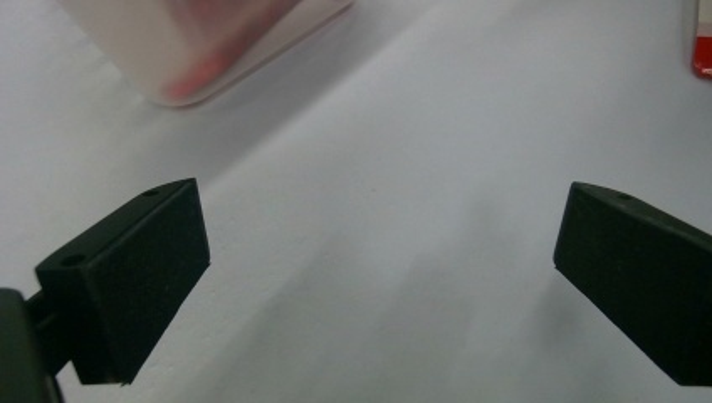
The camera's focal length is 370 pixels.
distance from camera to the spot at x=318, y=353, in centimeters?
11.8 centimeters
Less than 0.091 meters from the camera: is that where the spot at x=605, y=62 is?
nope
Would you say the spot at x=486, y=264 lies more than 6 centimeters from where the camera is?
yep
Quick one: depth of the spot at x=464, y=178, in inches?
5.7 inches
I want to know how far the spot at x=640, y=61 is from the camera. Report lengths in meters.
0.164 meters
